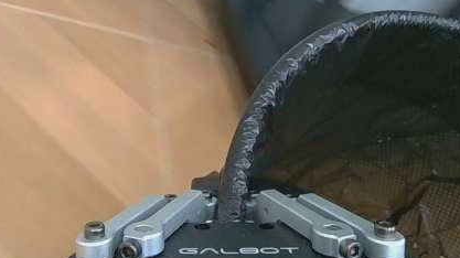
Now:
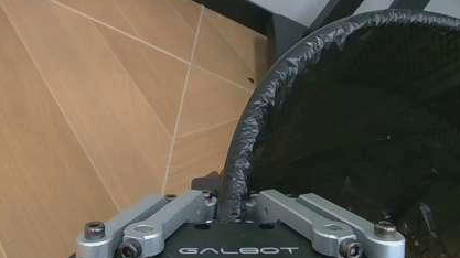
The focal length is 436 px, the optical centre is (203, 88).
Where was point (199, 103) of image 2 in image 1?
[168, 78]
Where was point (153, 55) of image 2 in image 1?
[109, 38]
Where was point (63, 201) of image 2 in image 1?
[74, 217]
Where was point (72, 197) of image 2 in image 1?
[81, 211]
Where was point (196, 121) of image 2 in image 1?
[173, 98]
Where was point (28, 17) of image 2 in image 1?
out of view
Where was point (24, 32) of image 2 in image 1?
out of view
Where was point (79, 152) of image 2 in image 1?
[72, 162]
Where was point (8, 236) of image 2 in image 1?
out of view
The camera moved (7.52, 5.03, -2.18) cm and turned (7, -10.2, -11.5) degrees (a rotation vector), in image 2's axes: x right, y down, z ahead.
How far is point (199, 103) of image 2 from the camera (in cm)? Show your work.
Match in image 1: (168, 78)
Lens distortion: small
Corrected for the turn = (168, 78) rotated by (-7, 10.2, 11.5) degrees = (243, 132)
Disparity in x = 243 − 199 = 44 px
Pixels from centre = 243 − 203 = 40 px
Depth = (focal length × move right − pixels from centre × move ahead) ÷ disparity = (436 × 7.52 − 40 × (-2.18)) ÷ 44 = (3278.72 − (-87.2)) ÷ 44 = 3365.92 ÷ 44 = 76.5 cm
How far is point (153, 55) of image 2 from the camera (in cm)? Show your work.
Match in image 1: (109, 38)
Lens distortion: small
Corrected for the turn = (109, 38) rotated by (-7, 10.2, 11.5) degrees = (194, 82)
Disparity in x = 194 − 153 = 41 px
Pixels from centre = 194 − 203 = -9 px
Depth = (focal length × move right − pixels from centre × move ahead) ÷ disparity = (436 × 7.52 − (-9) × (-2.18)) ÷ 41 = (3278.72 − 19.62) ÷ 41 = 3259.1 ÷ 41 = 79.5 cm
